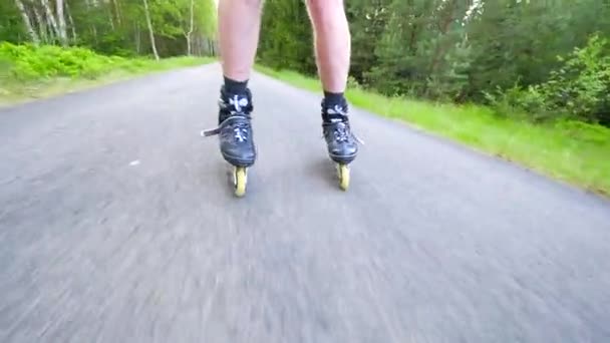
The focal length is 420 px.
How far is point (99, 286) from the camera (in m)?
0.992
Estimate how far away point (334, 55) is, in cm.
131.4
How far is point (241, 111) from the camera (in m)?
1.293
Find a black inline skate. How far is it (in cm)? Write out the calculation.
Position in the image: (236, 135)
Opposite edges: (223, 86), (241, 196)
Size in the image = √((241 − 223)² + (196 − 86)²) = 111 px
Actual size ≈ 33.0 cm
Depth = focal length × actual size / size in the image = 420 × 33.0 / 111 = 124.9 cm
